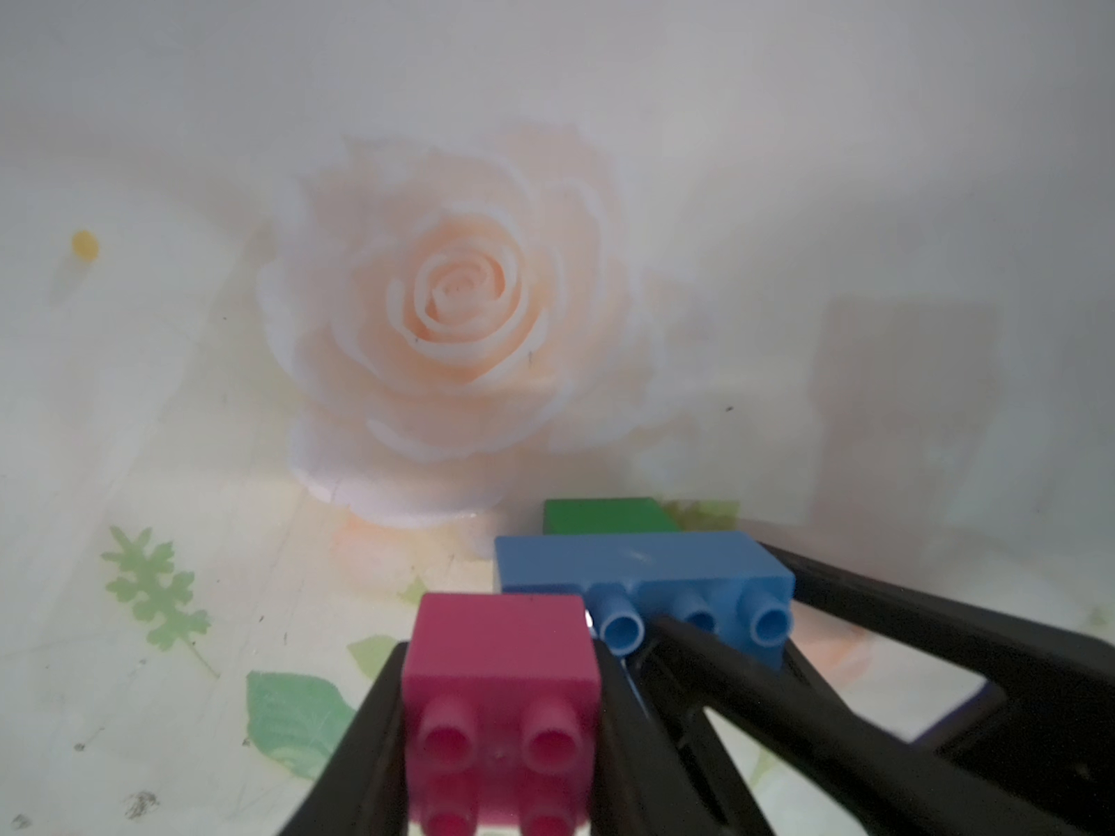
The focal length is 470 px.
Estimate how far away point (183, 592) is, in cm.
13.0
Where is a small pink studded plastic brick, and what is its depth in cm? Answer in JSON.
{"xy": [501, 680], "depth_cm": 7.5}
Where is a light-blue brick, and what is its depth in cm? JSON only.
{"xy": [710, 579], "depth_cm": 10.4}
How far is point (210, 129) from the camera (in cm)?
10.8
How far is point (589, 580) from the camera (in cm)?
10.4
